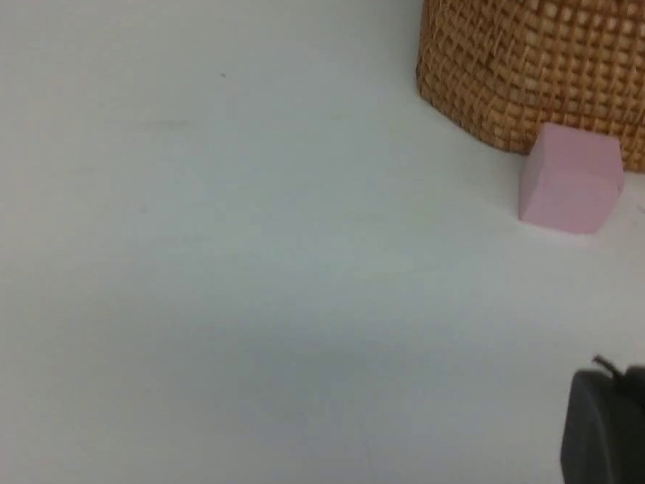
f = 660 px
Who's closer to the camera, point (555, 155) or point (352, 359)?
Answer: It looks like point (352, 359) is nearer.
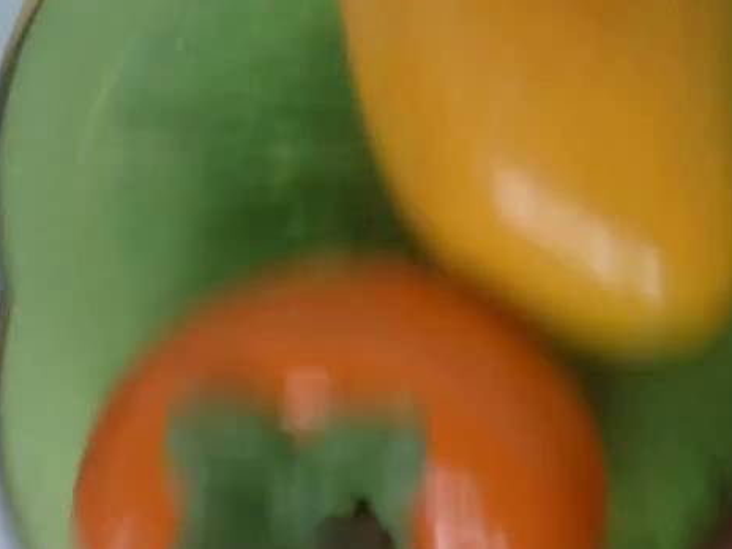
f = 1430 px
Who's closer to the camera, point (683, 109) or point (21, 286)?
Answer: It looks like point (683, 109) is nearer.
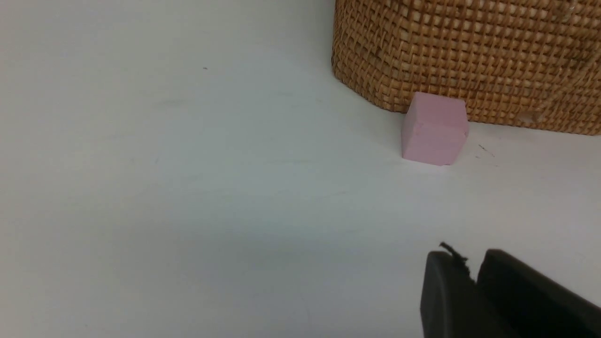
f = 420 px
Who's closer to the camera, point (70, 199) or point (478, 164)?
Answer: It looks like point (70, 199) is nearer.
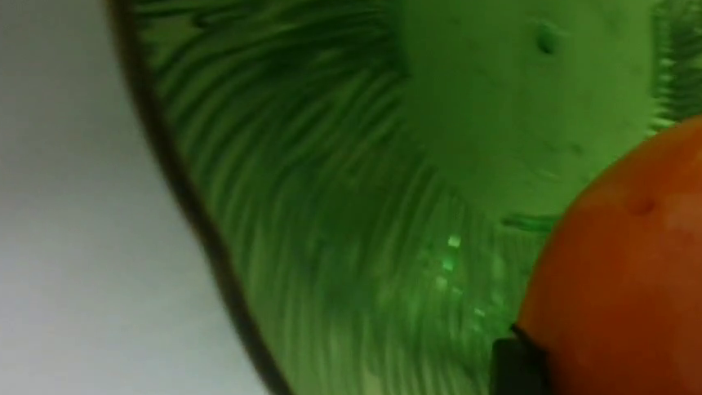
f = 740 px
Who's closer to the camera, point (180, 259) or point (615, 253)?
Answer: It looks like point (615, 253) is nearer.
